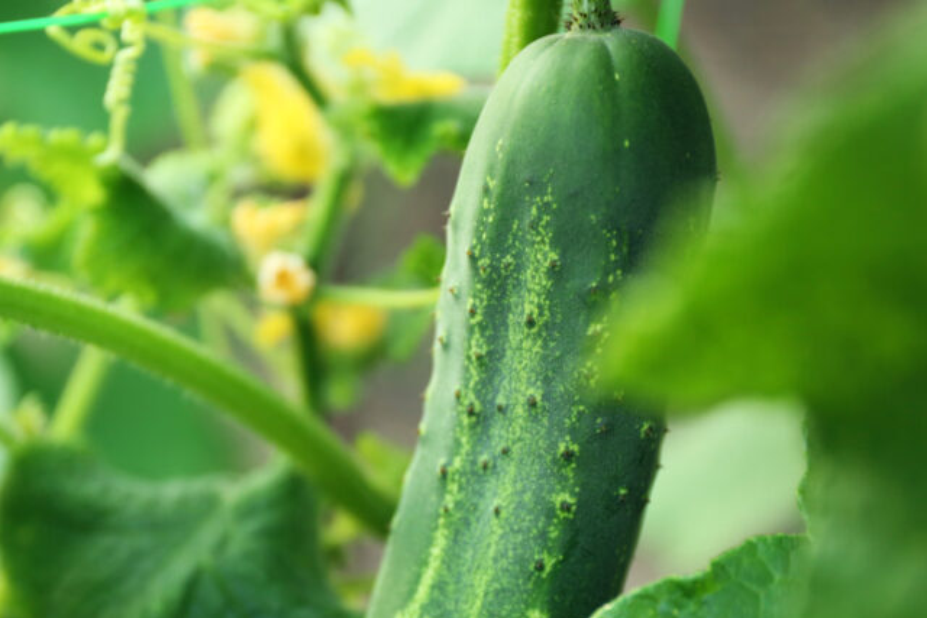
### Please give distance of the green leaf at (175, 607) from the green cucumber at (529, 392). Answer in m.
0.102 meters

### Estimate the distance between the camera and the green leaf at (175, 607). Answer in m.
0.364 meters

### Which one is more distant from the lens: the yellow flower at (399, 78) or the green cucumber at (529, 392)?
the yellow flower

